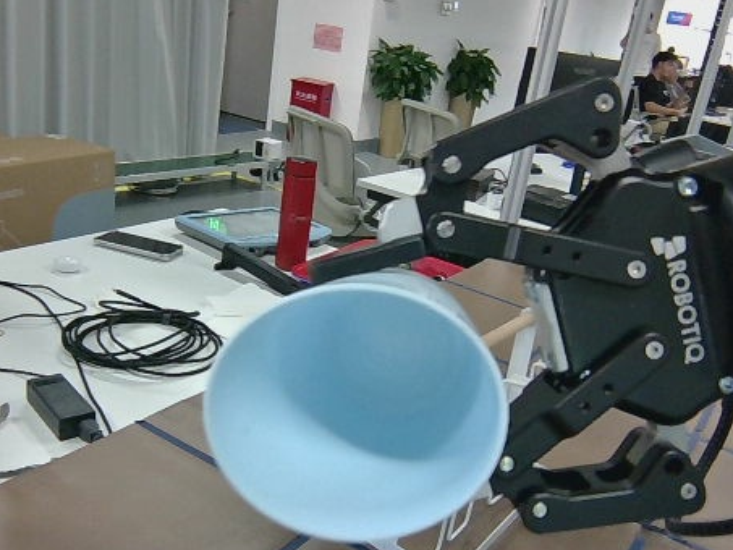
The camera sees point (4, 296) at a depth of 1185mm.
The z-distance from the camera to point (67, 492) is 655mm.
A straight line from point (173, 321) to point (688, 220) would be 1006mm long.
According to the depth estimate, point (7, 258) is 1336mm from the camera.
